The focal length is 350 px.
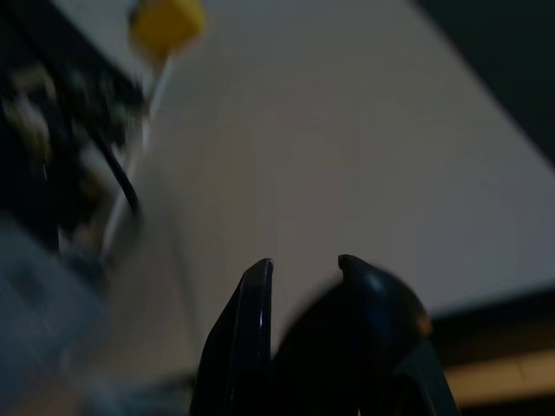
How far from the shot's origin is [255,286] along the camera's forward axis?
0.086 meters

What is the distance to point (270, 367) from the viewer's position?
70 millimetres
